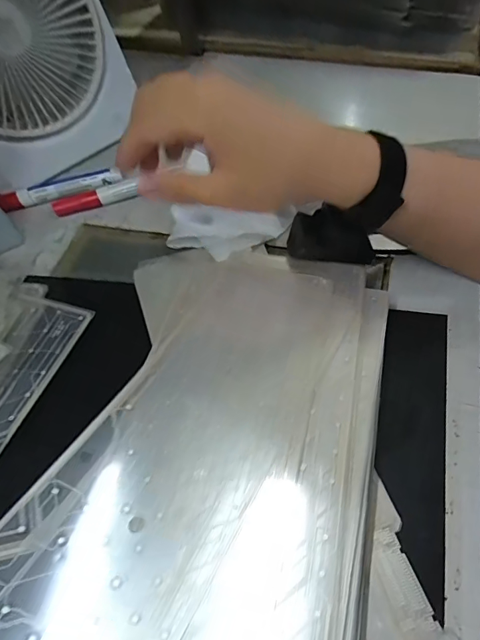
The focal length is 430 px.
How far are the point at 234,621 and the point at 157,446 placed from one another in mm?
109

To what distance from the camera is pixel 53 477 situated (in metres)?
0.26

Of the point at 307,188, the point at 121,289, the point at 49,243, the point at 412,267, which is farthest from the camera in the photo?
the point at 49,243

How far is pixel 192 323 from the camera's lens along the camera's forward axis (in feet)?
1.06

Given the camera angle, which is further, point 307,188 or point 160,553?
point 307,188

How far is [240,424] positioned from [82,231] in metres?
0.29

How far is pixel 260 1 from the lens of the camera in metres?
0.67

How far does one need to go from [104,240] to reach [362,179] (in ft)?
0.88

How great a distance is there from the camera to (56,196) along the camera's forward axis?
49.5 cm

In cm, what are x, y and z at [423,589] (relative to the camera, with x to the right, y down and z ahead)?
(10.6, 15.7, 21.5)

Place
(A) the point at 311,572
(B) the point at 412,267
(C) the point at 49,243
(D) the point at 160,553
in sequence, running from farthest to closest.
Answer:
(C) the point at 49,243, (B) the point at 412,267, (D) the point at 160,553, (A) the point at 311,572

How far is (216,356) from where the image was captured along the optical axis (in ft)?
0.99

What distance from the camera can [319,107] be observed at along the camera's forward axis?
0.66m

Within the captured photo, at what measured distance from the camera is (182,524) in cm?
24.2

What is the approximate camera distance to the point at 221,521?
238 mm

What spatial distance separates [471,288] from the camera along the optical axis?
0.34m

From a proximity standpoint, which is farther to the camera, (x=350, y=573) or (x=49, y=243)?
(x=49, y=243)

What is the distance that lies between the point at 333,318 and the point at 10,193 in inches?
14.13

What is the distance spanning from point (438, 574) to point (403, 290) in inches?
8.81

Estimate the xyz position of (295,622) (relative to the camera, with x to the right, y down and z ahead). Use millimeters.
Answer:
(28, 153, 199)

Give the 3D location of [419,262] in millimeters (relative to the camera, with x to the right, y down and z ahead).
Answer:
(165, -50, 367)

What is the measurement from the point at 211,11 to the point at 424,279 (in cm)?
59.7

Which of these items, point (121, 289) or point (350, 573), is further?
point (121, 289)
